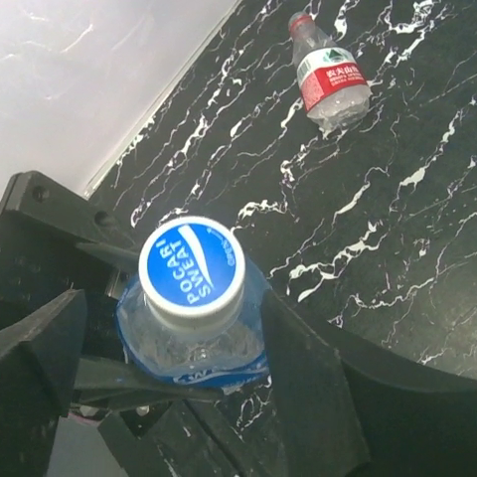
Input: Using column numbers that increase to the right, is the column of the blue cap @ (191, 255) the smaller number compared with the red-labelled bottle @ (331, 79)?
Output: yes
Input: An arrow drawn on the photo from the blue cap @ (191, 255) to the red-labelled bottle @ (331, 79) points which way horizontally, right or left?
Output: right
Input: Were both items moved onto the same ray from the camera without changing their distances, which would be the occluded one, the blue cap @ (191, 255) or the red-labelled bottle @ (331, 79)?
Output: the red-labelled bottle
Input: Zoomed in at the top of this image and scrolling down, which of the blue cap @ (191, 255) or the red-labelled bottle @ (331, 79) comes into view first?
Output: the red-labelled bottle
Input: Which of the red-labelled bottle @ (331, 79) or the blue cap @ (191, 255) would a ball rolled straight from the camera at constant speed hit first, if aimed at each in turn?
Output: the blue cap
